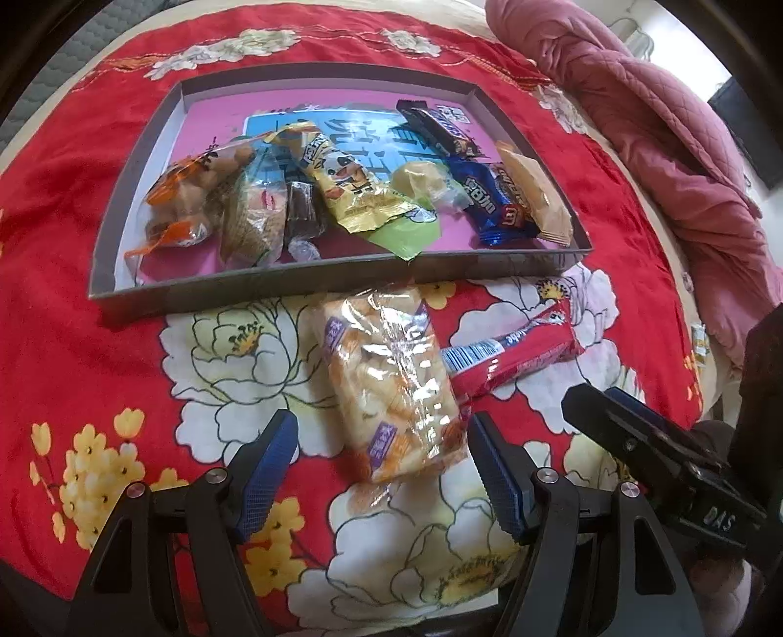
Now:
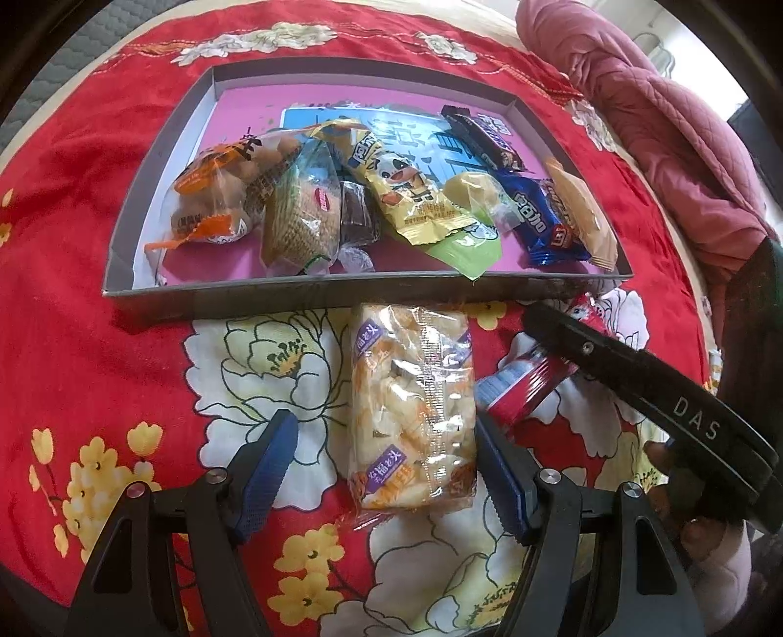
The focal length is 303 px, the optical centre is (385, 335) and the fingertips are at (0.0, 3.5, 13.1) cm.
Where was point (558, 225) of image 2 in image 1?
[508, 205]
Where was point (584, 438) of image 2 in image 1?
[543, 415]
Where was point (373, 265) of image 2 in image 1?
[319, 254]
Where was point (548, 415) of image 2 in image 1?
[506, 390]
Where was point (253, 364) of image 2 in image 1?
[217, 348]
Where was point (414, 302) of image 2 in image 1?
[361, 285]
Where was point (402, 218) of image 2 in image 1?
[343, 210]
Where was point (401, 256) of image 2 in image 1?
[347, 244]
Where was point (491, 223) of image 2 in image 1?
[431, 207]
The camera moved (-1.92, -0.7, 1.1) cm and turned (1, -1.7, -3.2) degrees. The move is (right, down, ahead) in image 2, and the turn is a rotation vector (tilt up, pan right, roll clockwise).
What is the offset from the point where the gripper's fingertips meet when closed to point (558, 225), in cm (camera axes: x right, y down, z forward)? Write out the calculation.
In image 1: (508, 205)
Lens distortion: too large to triangulate
Depth by eye ≈ 15.3 cm
Right of the camera ≈ 10.5 cm
Down from the camera ≈ -6.7 cm
From the fingertips = (right, down, depth) − fingertips = (10.5, -6.7, 15.3) − (0.0, 3.5, 13.1) = (10.5, -10.2, 2.2) cm
Would the fingertips close on that exact spot? no
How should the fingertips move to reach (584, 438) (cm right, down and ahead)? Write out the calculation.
In image 1: (543, 415)
Lens distortion: too large to triangulate
Depth by eye ≈ 14.1 cm
Right of the camera ≈ 11.6 cm
Down from the camera ≈ 6.0 cm
From the fingertips = (right, down, depth) − fingertips = (11.6, 6.0, 14.1) − (0.0, 3.5, 13.1) = (11.6, 2.5, 1.0) cm
Would the fingertips close on that exact spot? no
